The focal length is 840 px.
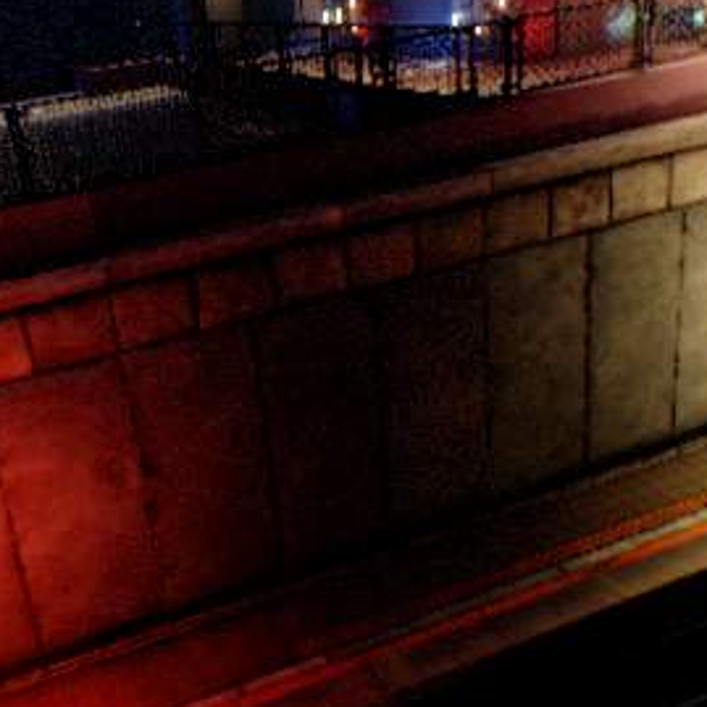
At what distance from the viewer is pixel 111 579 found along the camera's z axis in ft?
42.1

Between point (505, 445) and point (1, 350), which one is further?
point (505, 445)

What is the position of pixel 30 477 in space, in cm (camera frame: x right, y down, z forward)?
(-466, 177, 1160)

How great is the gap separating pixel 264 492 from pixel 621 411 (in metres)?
7.03

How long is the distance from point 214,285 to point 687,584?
28.9 ft

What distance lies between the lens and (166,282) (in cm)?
1149

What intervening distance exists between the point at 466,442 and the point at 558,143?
521 centimetres

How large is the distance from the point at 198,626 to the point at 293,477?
2826 millimetres

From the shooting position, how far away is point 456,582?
1442 centimetres

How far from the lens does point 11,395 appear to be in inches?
434

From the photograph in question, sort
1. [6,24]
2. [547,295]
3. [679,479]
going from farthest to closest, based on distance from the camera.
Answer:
[6,24], [679,479], [547,295]

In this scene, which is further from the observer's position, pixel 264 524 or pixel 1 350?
pixel 264 524

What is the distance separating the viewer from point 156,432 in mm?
12307

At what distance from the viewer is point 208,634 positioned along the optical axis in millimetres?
13486

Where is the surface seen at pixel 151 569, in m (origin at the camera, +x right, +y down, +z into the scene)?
(-3.24, 3.34, 13.12)

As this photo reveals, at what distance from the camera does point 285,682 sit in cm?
1262

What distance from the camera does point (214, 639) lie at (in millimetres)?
13390

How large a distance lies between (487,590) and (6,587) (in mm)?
7446

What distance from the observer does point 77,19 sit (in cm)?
4179

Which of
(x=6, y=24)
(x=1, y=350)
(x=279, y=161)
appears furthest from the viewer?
(x=6, y=24)

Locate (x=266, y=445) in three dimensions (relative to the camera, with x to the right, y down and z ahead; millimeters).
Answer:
(-1445, 1407, 13294)

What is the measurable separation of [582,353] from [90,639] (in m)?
9.55

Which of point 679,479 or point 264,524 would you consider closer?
point 264,524
